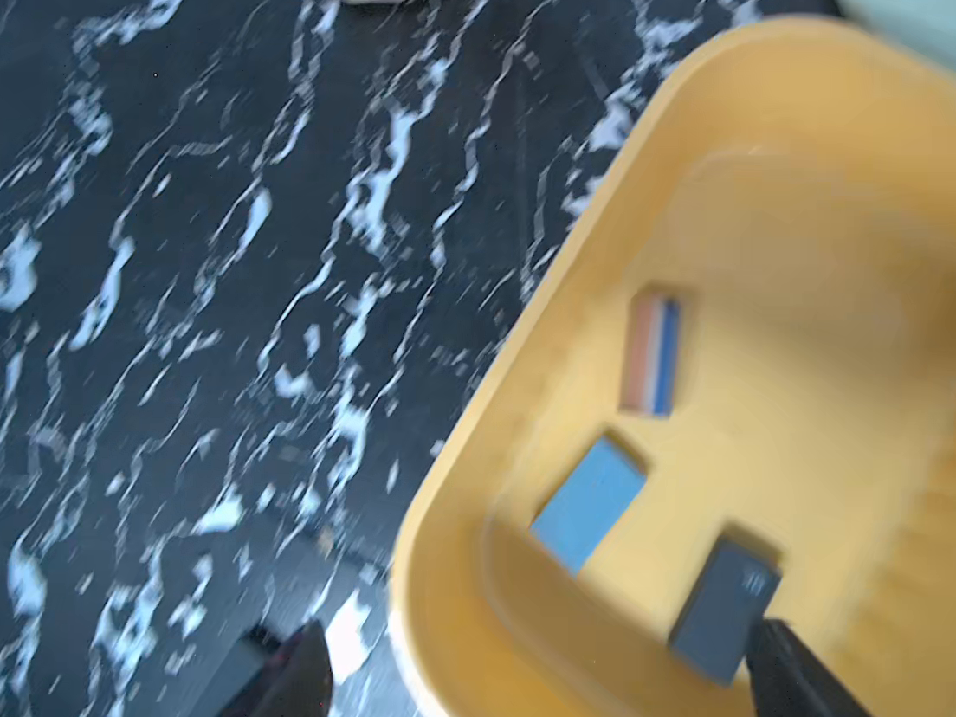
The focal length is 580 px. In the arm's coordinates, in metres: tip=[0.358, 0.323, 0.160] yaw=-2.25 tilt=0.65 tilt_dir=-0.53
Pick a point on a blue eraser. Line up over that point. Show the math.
Blue eraser: at (588, 506)
Going straight down, the gripper lands at: (587, 524)
Offset right in the picture ≈ 0.001 m
Offset up in the picture ≈ 0.007 m
Picture right, in the arm's axes = (cos(yaw), sin(yaw)) = (cos(-2.25), sin(-2.25)) = (-0.628, -0.778)
Picture up, in the arm's axes = (-sin(yaw), cos(yaw)) = (0.778, -0.628)
Move = offset right × picture right + offset up × picture up = 0.001 × (-0.628, -0.778) + 0.007 × (0.778, -0.628) = (0.005, -0.005) m
Goal = tip + move = (0.358, 0.323) + (0.005, -0.005) = (0.363, 0.318) m
Distance to move = √(0.005² + (-0.005)²) = 0.007 m
Lined up to begin with (within 0.02 m)? 0.007 < 0.02, so yes
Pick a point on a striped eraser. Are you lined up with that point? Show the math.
Striped eraser: at (657, 315)
Going straight down, the gripper lands at: (587, 524)
Offset right in the picture ≈ 0.029 m
Offset up in the picture ≈ 0.076 m
Picture right, in the arm's axes = (cos(yaw), sin(yaw)) = (cos(-2.25), sin(-2.25)) = (-0.628, -0.778)
Picture up, in the arm's axes = (-sin(yaw), cos(yaw)) = (0.778, -0.628)
Move = offset right × picture right + offset up × picture up = 0.029 × (-0.628, -0.778) + 0.076 × (0.778, -0.628) = (0.041, -0.070) m
Goal = tip + move = (0.358, 0.323) + (0.041, -0.070) = (0.399, 0.253) m
Distance to move = √(0.041² + (-0.070)²) = 0.081 m
Lined up (within 0.02 m)? 0.081 ≥ 0.02, so no
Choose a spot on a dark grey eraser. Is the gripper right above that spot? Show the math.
Dark grey eraser: at (738, 582)
Going straight down, the gripper lands at: (587, 524)
Offset right in the picture ≈ 0.056 m
Offset up in the picture ≈ -0.017 m
Picture right, in the arm's axes = (cos(yaw), sin(yaw)) = (cos(-2.25), sin(-2.25)) = (-0.628, -0.778)
Picture up, in the arm's axes = (-sin(yaw), cos(yaw)) = (0.778, -0.628)
Move = offset right × picture right + offset up × picture up = 0.056 × (-0.628, -0.778) + (-0.017) × (0.778, -0.628) = (-0.048, -0.033) m
Goal = tip + move = (0.358, 0.323) + (-0.048, -0.033) = (0.310, 0.290) m
Distance to move = √((-0.048)² + (-0.033)²) = 0.058 m
Lined up (within 0.02 m)? 0.058 ≥ 0.02, so no
